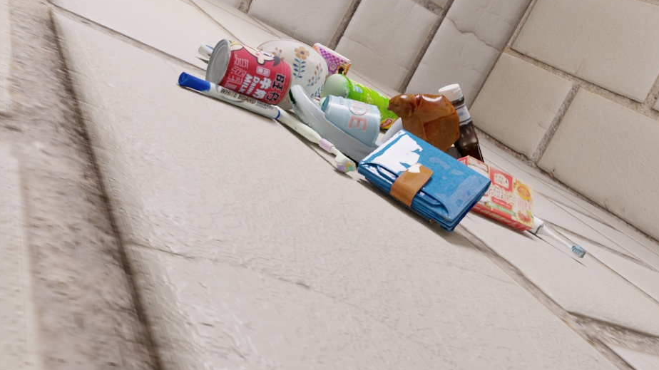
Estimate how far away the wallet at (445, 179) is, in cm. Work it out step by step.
Edge pixels: (375, 149), (472, 207)
Physical span parallel to the image plane ~ 13.3 cm
Apparent span = sqrt((472 - 375)**2 + (207 - 149)**2) = 113 px
Focal length ~ 650 px
Depth = focal length * physical span / apparent span = 650 * 13.3 / 113 = 76.5 cm
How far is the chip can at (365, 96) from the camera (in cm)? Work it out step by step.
Edge pixels: (325, 80), (396, 119)
Physical span parallel to the image plane ~ 16.2 cm
Apparent span = sqrt((396 - 325)**2 + (119 - 80)**2) = 81 px
Depth = focal length * physical span / apparent span = 650 * 16.2 / 81 = 130.0 cm
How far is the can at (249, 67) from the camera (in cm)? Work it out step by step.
Edge pixels: (209, 57), (290, 86)
Physical span parallel to the image plane ~ 10.9 cm
Apparent span = sqrt((290 - 209)**2 + (86 - 57)**2) = 86 px
Depth = focal length * physical span / apparent span = 650 * 10.9 / 86 = 82.4 cm
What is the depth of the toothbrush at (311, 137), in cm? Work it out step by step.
Edge pixels: (278, 111), (352, 171)
Physical span parallel to the image plane ~ 11.8 cm
Apparent span = sqrt((352 - 278)**2 + (171 - 111)**2) = 95 px
Depth = focal length * physical span / apparent span = 650 * 11.8 / 95 = 80.7 cm
